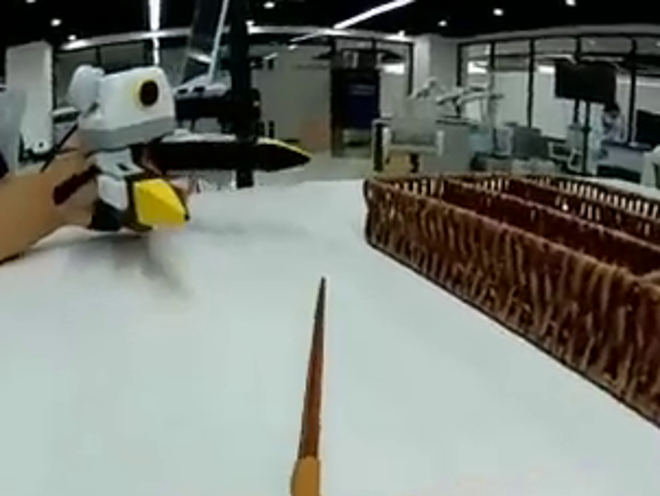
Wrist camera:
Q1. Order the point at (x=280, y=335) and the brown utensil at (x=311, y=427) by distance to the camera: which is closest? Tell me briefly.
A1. The brown utensil at (x=311, y=427) is the nearer one.

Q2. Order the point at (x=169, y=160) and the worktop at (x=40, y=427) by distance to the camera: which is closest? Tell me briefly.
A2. The worktop at (x=40, y=427) is the nearer one.

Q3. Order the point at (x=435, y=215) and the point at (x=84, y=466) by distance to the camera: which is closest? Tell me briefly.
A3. The point at (x=84, y=466) is the nearer one.

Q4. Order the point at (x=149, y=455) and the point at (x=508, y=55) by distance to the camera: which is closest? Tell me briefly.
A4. The point at (x=149, y=455) is the nearer one.

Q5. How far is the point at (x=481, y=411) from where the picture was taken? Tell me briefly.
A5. Maybe 7 inches.

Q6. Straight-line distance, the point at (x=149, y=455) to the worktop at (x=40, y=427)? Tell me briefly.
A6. Roughly 2 inches.

